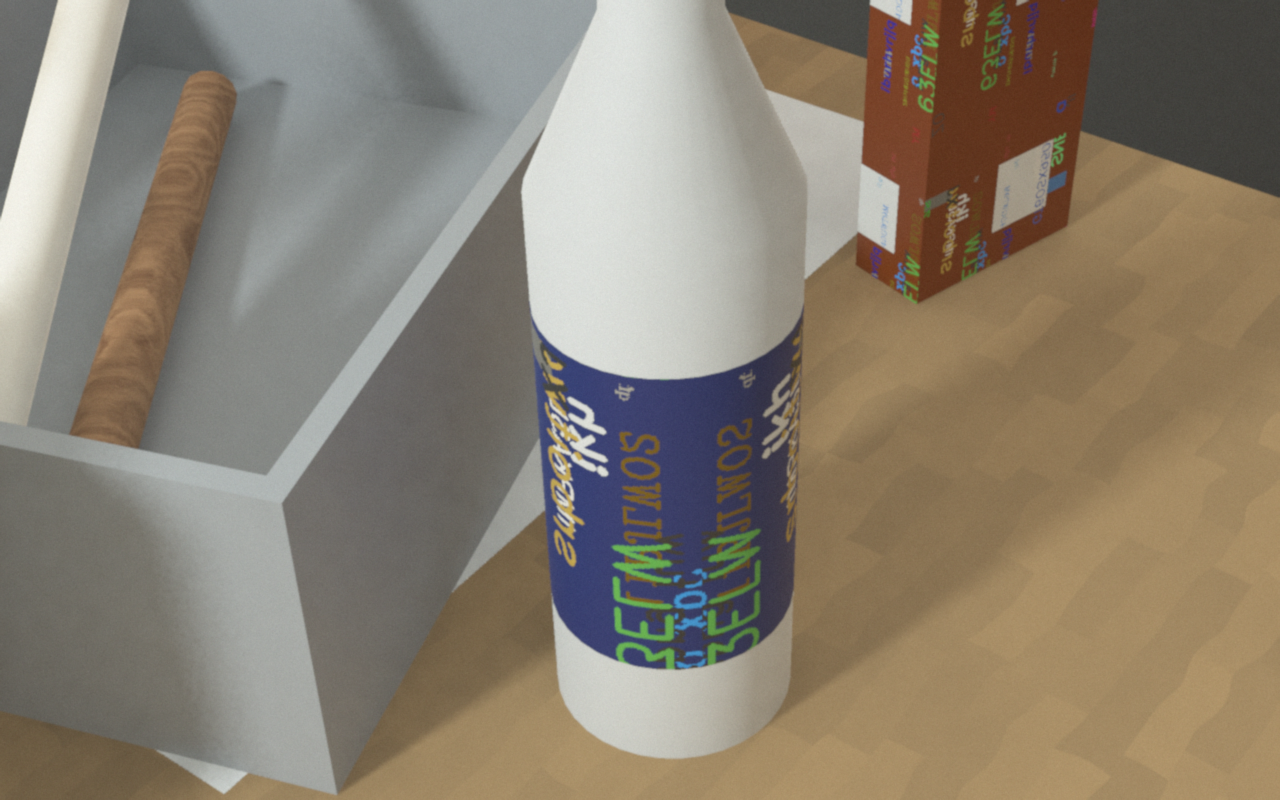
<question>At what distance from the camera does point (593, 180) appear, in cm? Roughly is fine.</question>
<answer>48 cm</answer>
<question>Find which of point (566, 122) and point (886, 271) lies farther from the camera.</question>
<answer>Point (886, 271)</answer>
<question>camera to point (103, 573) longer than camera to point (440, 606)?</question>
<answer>No</answer>
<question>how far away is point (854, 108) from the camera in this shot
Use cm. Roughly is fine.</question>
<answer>90 cm</answer>
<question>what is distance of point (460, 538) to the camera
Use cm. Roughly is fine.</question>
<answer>65 cm</answer>
